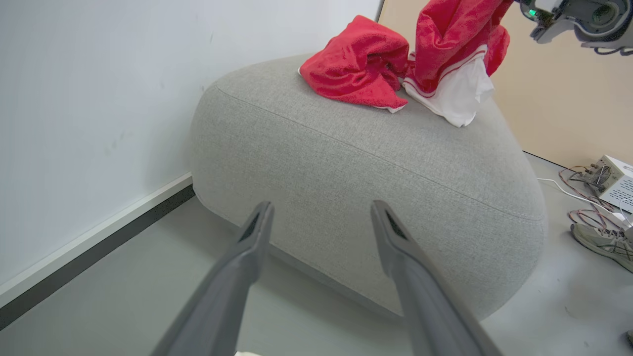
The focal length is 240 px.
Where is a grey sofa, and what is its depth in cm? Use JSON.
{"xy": [371, 163], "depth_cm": 30.7}
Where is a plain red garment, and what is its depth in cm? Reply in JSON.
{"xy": [358, 61], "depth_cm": 34.0}
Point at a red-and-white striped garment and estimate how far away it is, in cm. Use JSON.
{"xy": [445, 45], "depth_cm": 30.7}
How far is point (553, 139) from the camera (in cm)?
125.4
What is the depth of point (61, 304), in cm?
37.6
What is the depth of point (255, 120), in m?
0.341
